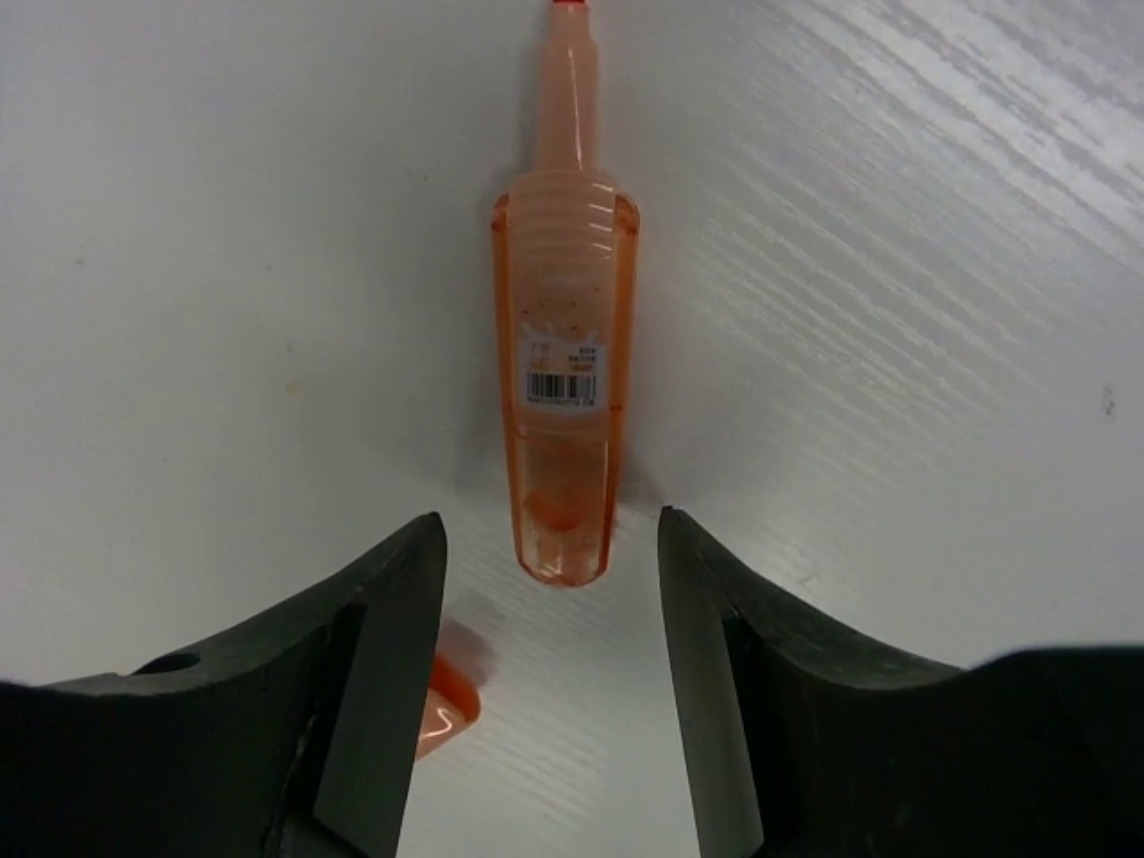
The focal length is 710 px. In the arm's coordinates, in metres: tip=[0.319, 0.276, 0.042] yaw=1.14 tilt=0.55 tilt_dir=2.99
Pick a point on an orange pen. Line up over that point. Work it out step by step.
Orange pen: at (565, 231)
Spot straight below the gripper: (550, 525)
Offset right in the image: about 0.005 m
Offset up in the image: about 0.059 m
Image right, in the arm's axes = (cos(yaw), sin(yaw)) = (cos(1.14), sin(1.14)) = (0.418, 0.909)
Image up, in the arm's axes = (-sin(yaw), cos(yaw)) = (-0.909, 0.418)
Move = offset right * image right + offset up * image up = 0.005 * (0.418, 0.909) + 0.059 * (-0.909, 0.418) = (-0.052, 0.029) m
Goal = tip + move = (0.319, 0.276) + (-0.052, 0.029) = (0.267, 0.305) m
Distance to move = sqrt((-0.052)^2 + 0.029^2) = 0.060 m
Lined up to begin with (within 0.02 m)? 0.060 >= 0.02, so no
